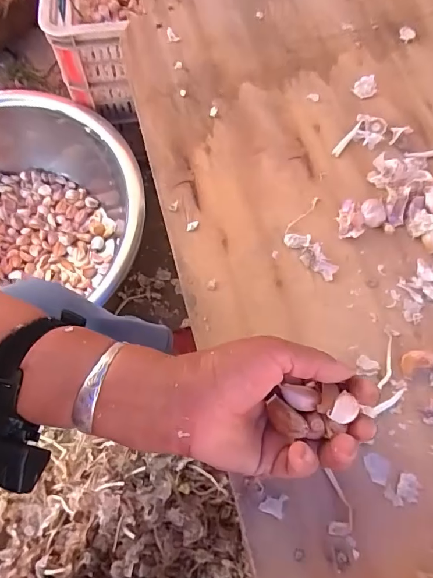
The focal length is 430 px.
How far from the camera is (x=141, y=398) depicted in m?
0.254

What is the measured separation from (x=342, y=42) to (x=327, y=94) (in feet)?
0.241

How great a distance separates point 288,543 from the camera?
1.014 feet

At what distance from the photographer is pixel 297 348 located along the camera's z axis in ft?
0.903

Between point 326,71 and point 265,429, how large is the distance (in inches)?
15.12

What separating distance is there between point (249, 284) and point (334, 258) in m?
0.080

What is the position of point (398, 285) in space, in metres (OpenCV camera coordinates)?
(0.156, -0.002, 0.385)

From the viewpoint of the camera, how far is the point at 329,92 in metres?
0.460

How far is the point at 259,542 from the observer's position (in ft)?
1.003

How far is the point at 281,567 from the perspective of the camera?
0.302 meters

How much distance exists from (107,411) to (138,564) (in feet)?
1.555

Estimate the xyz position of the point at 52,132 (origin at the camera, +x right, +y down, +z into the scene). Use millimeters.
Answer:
(-309, -293, 784)

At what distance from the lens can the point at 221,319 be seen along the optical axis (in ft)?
1.203

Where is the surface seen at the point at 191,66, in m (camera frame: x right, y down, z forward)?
(-0.028, -0.234, 0.457)

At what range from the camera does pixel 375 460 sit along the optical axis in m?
0.333

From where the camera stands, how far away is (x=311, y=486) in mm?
323

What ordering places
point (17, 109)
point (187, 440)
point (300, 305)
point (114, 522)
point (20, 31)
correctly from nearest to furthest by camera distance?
point (187, 440)
point (300, 305)
point (114, 522)
point (17, 109)
point (20, 31)

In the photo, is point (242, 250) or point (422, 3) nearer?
point (242, 250)

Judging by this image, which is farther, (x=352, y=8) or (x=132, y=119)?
(x=132, y=119)

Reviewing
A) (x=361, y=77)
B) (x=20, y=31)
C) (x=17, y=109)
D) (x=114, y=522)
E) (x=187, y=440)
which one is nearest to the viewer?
(x=187, y=440)

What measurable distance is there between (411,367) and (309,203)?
168 mm

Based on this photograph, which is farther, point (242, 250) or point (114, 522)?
point (114, 522)

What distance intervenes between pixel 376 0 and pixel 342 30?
0.207 feet
